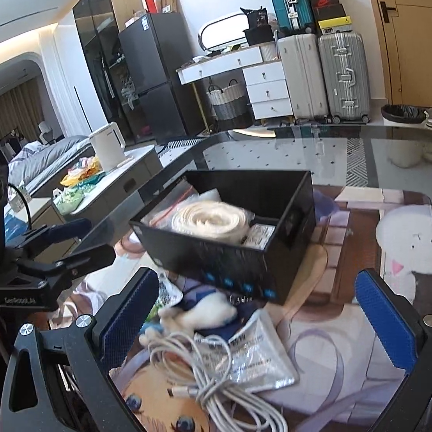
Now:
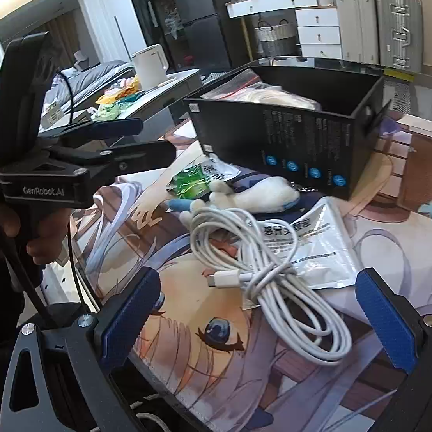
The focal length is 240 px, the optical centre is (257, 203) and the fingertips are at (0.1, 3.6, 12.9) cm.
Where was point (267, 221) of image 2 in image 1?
[210, 338]
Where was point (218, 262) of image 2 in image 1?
[174, 377]
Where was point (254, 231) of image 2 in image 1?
[195, 356]
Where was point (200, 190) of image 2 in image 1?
[153, 312]
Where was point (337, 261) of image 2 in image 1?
[273, 367]
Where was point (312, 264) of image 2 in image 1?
[250, 372]
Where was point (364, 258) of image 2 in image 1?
[298, 359]
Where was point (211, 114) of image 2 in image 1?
[152, 237]
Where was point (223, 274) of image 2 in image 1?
[177, 390]
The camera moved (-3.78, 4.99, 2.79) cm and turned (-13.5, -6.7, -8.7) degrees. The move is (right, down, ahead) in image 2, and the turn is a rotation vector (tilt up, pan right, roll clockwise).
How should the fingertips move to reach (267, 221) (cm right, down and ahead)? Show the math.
Same point in image 1: (210, 338)
Lens distortion: too large to triangulate
Depth by eye ≈ 16.8 cm
Right of the camera = (x − centre x) × depth / focal length = (267 − 257) × 16.8 / 240 = 0.7 cm
Down from the camera = (y − centre y) × depth / focal length = (221 − 203) × 16.8 / 240 = 1.3 cm
From the fingertips = (right, down, depth) − fingertips = (0.7, 1.3, 16.8) − (0.1, 3.6, 12.9) = (0.6, -2.3, 3.9) cm
Between the fingers? no
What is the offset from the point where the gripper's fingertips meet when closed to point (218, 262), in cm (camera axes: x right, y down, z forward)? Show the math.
Same point in image 1: (174, 377)
Lens distortion: too large to triangulate
Depth by eye ≈ 13.9 cm
Right of the camera = (x − centre x) × depth / focal length = (218 − 257) × 13.9 / 240 = -2.3 cm
Down from the camera = (y − centre y) × depth / focal length = (262 − 203) × 13.9 / 240 = 3.4 cm
From the fingertips = (right, down, depth) − fingertips = (-2.3, 3.4, 13.9) − (0.1, 3.6, 12.9) = (-2.4, -0.2, 1.0) cm
Between the fingers? maybe
